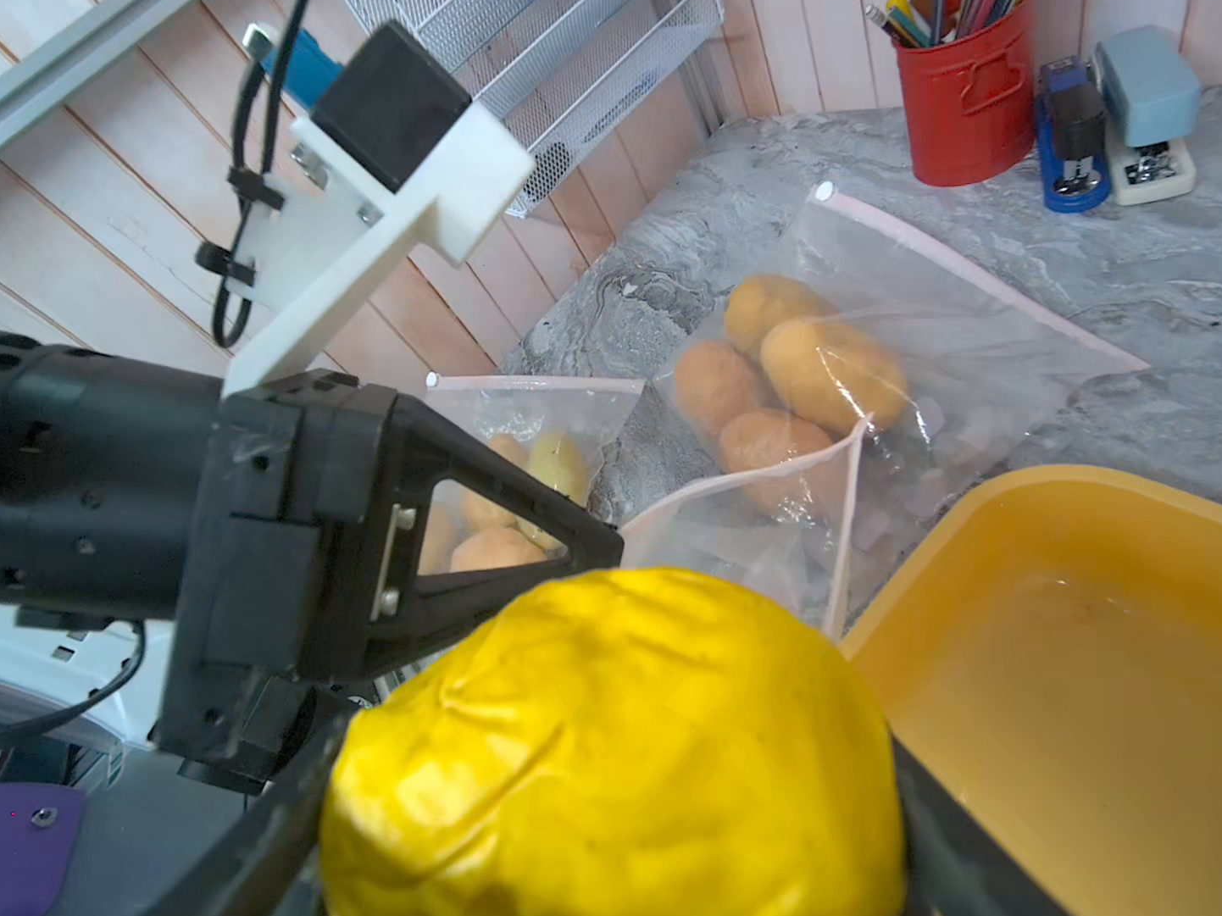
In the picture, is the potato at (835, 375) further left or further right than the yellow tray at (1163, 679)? Left.
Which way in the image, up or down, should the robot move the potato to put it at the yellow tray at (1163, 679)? Down.
